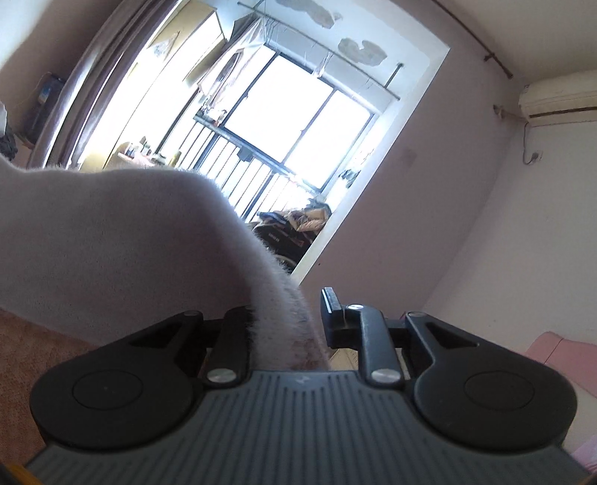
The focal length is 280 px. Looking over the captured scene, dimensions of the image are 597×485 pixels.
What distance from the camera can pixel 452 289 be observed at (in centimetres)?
148.2

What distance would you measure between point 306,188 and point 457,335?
9.779 feet

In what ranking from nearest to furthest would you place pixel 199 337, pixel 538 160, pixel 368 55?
pixel 199 337 < pixel 538 160 < pixel 368 55

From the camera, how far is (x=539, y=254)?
1.006 metres

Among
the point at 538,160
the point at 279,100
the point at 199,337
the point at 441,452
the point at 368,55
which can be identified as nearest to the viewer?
the point at 441,452

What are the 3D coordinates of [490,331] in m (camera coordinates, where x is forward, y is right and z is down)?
(1.077, 0.906, 0.451)

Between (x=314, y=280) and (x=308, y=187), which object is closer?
(x=314, y=280)

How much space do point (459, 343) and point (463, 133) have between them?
6.049ft

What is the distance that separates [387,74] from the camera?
2427mm

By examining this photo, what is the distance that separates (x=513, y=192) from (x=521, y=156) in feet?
1.015

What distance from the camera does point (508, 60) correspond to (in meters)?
1.277

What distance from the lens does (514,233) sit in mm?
1220

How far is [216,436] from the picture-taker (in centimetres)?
4.1

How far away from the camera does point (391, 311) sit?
1.587m

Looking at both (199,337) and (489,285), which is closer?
(199,337)

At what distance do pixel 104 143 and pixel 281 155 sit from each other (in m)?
1.963

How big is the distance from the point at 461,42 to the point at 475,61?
0.539 feet

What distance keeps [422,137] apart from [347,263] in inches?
33.84

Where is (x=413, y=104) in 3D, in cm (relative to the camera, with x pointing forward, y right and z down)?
(148.0, 66.9, -82.5)

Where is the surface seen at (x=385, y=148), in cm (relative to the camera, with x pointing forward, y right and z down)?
(150.6, 47.1, -52.1)

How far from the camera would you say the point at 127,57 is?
3.834ft

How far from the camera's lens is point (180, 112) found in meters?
2.351

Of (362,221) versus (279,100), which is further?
(279,100)
